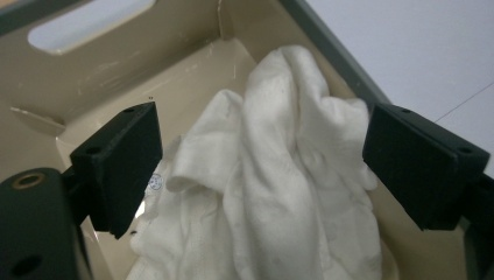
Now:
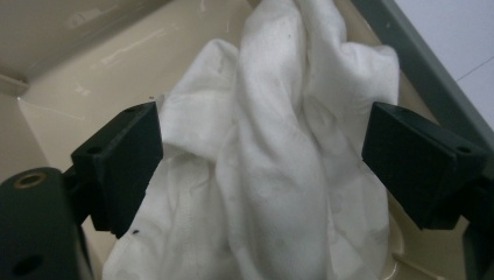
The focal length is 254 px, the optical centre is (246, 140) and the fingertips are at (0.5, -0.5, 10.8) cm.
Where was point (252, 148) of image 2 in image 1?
[253, 180]
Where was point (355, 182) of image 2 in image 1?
[348, 212]
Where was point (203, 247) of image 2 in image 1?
[211, 272]
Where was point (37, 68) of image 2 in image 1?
[74, 112]
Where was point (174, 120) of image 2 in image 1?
[189, 157]
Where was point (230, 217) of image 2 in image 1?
[235, 241]
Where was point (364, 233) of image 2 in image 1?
[358, 260]
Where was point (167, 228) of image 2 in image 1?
[179, 253]
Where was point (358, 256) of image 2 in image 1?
out of view
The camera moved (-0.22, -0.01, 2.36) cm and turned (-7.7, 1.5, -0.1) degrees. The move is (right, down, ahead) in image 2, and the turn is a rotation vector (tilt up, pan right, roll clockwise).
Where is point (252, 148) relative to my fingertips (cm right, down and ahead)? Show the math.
Match in image 1: (253, 180)
Lens distortion: small
With the camera's turn undone = (253, 180) rotated by (7.7, -1.5, 0.1) degrees = (246, 146)
Disparity in x = 246 - 252 = -6 px, too small to triangulate
Depth ~ 10.1 cm
Right of the camera = (x - centre x) * depth / focal length = (252 - 246) * 10.1 / 254 = 0.2 cm
Down from the camera = (y - centre y) * depth / focal length = (148 - 140) * 10.1 / 254 = 0.3 cm
From the fingertips = (right, down, depth) - fingertips = (0.2, 0.3, 10.1) - (0.5, -0.5, 10.8) = (-0.3, 0.8, -0.7) cm
Between the fingers? yes
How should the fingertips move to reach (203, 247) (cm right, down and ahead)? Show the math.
Match in image 1: (211, 272)
Lens distortion: small
With the camera's turn undone = (211, 272) rotated by (7.7, -1.5, 0.1) degrees = (206, 232)
Disparity in y = 232 - 247 = -15 px
Pixels from centre = 232 - 140 = 92 px
Depth = (focal length * move down - pixels from centre * move ahead) / disparity = (254 * (-0.01) - 92 * 2.36) / (-15) = (-2.54 - 217.12) / (-15) = -219.66 / (-15) = 14.6 cm
Right of the camera = (x - centre x) * depth / focal length = (203 - 246) * 14.6 / 254 = -2.5 cm
Down from the camera = (y - centre y) * depth / focal length = (247 - 140) * 14.6 / 254 = 6.2 cm
From the fingertips = (right, down, depth) - fingertips = (-2.5, 6.2, 14.6) - (0.5, -0.5, 10.8) = (-3.0, 6.7, 3.8) cm
Between the fingers? no
